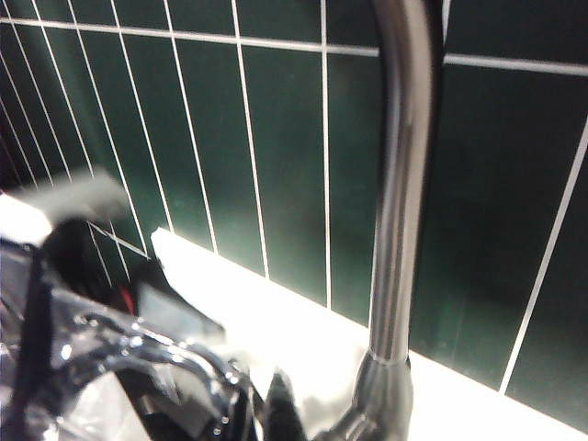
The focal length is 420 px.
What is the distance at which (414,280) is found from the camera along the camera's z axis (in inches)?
8.41

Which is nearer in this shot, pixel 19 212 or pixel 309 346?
pixel 19 212

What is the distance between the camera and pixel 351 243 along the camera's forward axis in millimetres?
339

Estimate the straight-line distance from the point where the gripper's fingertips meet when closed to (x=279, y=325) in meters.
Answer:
0.34

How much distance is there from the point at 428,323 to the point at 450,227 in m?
0.09

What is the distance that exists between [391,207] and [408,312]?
0.07 m

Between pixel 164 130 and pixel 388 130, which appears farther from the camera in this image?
pixel 164 130

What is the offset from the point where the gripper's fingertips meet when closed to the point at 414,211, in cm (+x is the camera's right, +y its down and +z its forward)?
(6.1, -4.0, 9.2)

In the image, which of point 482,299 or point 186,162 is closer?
point 482,299

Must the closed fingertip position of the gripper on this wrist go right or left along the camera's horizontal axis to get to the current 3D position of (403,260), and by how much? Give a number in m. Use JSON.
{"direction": "right", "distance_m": 0.060}

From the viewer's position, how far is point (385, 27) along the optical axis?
0.472 feet

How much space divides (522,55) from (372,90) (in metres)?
0.09

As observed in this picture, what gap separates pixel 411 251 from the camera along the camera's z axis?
20.0 cm

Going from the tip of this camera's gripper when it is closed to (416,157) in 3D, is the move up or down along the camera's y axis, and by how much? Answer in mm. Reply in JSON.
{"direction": "up", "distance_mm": 63}

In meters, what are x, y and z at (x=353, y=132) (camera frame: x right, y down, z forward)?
(0.037, -0.060, 0.289)

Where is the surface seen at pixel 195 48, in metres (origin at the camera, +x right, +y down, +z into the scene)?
(-0.085, -0.140, 0.345)

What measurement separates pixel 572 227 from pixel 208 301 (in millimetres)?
375

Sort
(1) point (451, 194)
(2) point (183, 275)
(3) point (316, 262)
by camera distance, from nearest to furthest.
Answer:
(1) point (451, 194)
(3) point (316, 262)
(2) point (183, 275)

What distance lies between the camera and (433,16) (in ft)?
0.45

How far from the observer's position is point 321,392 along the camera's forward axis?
38.5cm

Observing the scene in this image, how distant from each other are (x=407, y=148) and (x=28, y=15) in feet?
1.72

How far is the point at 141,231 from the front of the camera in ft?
1.86

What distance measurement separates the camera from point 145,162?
477mm

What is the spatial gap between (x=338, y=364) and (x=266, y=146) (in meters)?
0.22

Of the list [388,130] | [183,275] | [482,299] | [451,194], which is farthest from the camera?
[183,275]

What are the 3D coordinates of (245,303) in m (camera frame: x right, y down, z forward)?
(-0.058, 0.092, 0.455)

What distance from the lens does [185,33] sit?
344 millimetres
